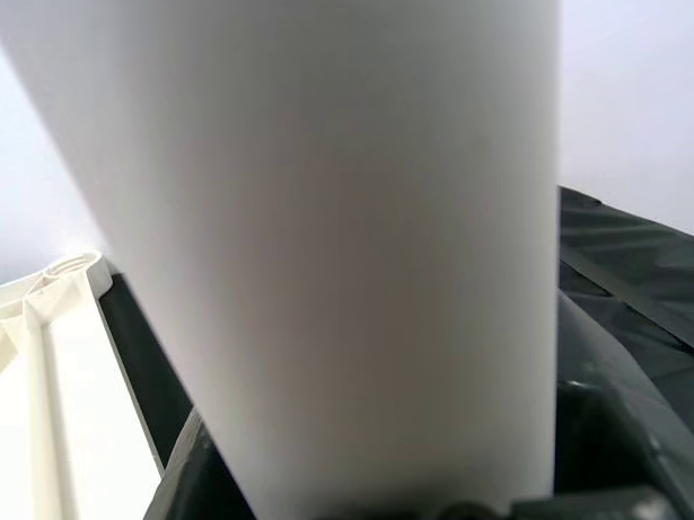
Taking depth into account, what's the distance between the spot at pixel (x=508, y=360) and the spot at pixel (x=192, y=424) (centimetres)? Roughly is fine. -> 5 centimeters
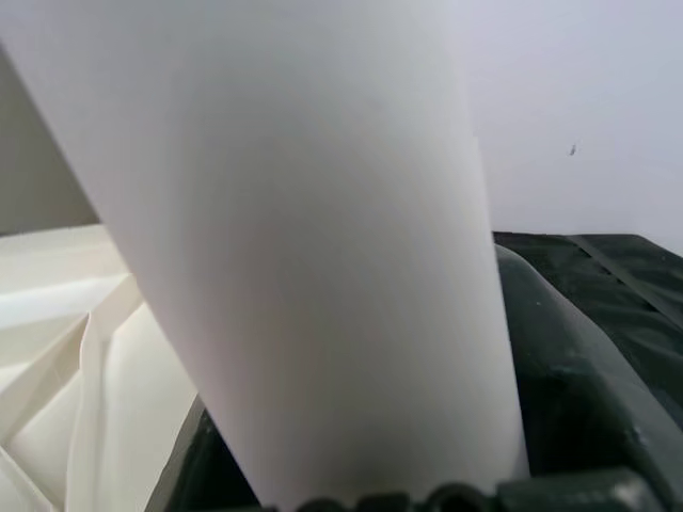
Taking depth into account, what's the distance between the spot at pixel (x=124, y=35) and the spot at pixel (x=376, y=172) (centimetres)? Roughly is fine. -> 3 centimeters
